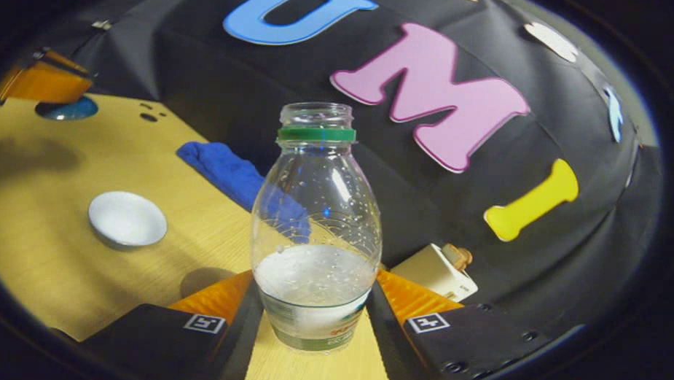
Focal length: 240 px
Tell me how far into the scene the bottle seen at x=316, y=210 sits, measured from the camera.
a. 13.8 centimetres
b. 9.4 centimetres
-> b.
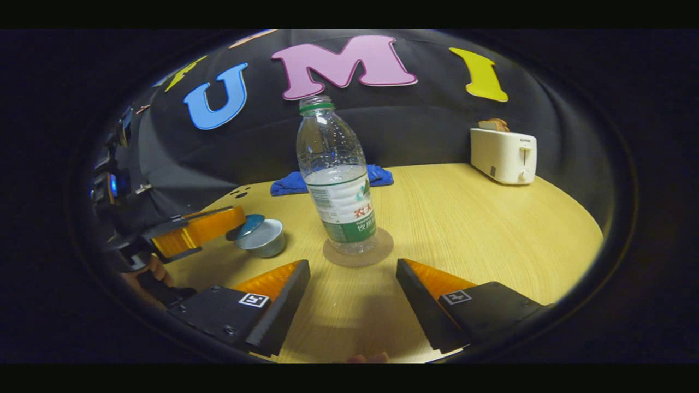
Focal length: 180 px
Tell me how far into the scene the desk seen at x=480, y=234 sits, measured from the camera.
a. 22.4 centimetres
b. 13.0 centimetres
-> a.
